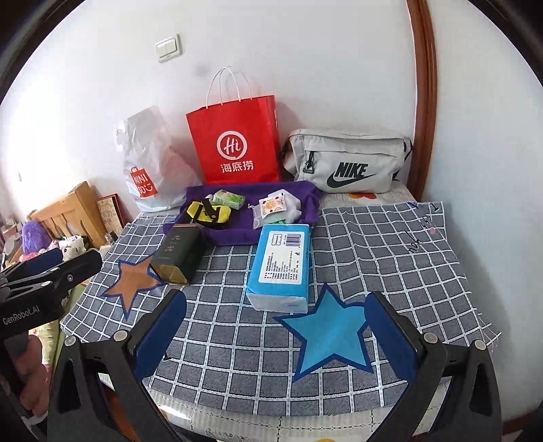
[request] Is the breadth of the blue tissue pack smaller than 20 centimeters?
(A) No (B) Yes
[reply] B
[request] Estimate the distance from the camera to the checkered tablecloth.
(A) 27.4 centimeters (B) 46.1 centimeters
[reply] A
